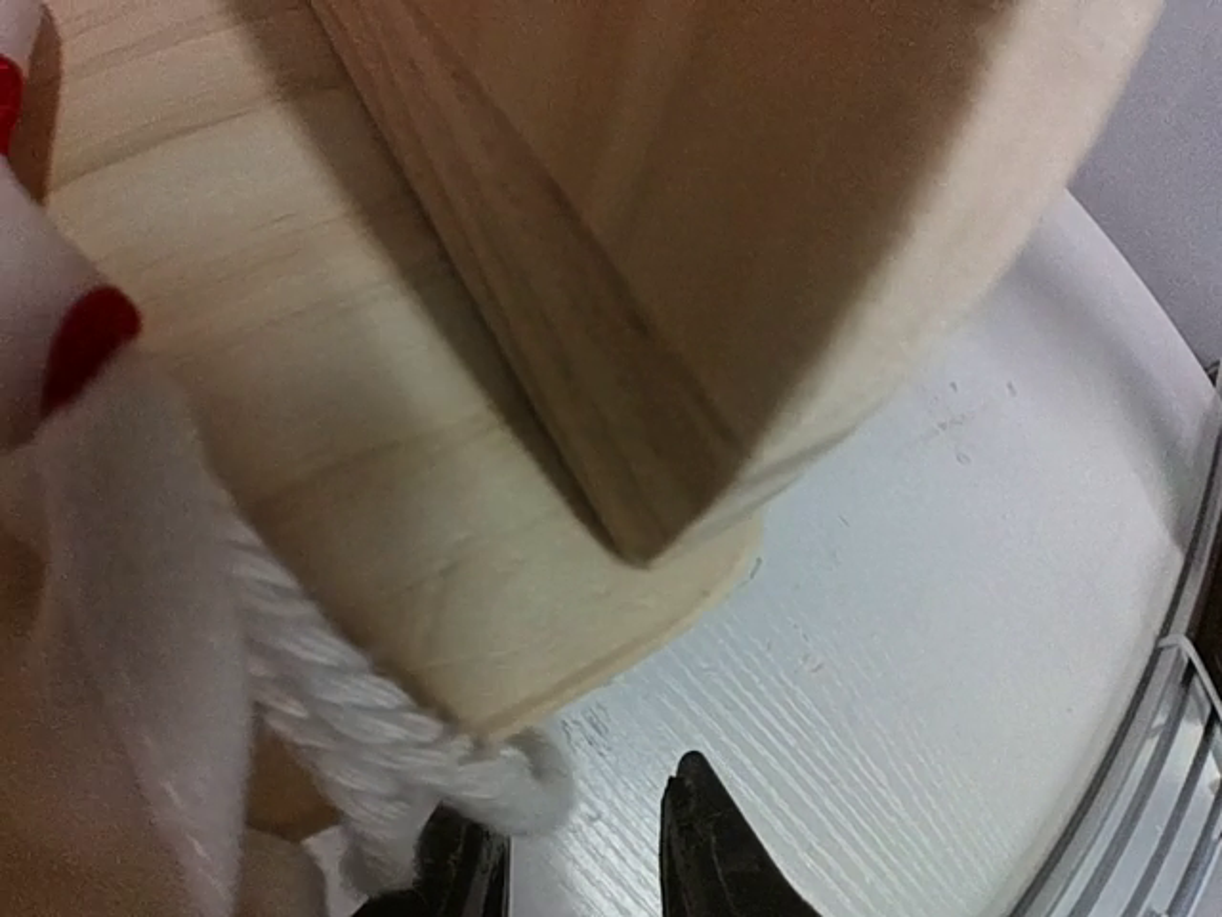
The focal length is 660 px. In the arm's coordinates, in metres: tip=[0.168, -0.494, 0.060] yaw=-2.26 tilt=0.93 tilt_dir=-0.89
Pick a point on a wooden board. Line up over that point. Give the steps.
Wooden board: pixel (222, 172)
Spot straight below the gripper: (533, 772)
Gap right in the image: about -0.062 m
Gap up in the image: about 0.068 m
Image right, in the arm's axes = (cos(yaw), sin(yaw)) = (cos(-2.26), sin(-2.26)) = (-0.636, -0.772)
Image up, in the arm's axes = (-sin(yaw), cos(yaw)) = (0.772, -0.636)
Move = gap right * image right + gap up * image up = -0.062 * (-0.636, -0.772) + 0.068 * (0.772, -0.636) = (0.092, 0.005) m
Goal = tip + move = (0.168, -0.494) + (0.092, 0.005) = (0.260, -0.489) m
Length of the move = sqrt(0.092^2 + 0.005^2) = 0.092 m
Lined up to begin with (within 0.02 m)? 0.092 >= 0.02, so no
